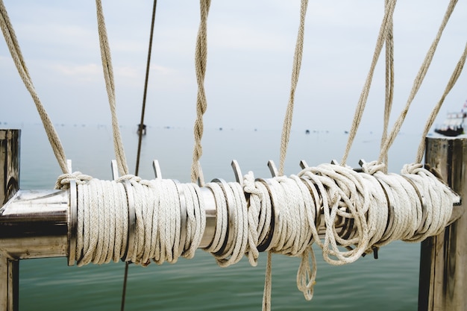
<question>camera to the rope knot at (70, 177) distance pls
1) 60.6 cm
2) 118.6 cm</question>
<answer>2)</answer>
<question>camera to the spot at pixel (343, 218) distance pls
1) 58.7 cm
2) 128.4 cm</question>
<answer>2)</answer>
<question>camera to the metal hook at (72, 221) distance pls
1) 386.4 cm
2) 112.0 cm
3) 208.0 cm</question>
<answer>2)</answer>
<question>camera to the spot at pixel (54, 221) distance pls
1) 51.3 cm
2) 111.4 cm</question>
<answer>2)</answer>
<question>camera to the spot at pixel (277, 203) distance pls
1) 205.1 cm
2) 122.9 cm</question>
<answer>2)</answer>
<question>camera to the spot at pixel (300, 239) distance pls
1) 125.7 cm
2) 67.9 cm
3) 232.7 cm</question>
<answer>1)</answer>
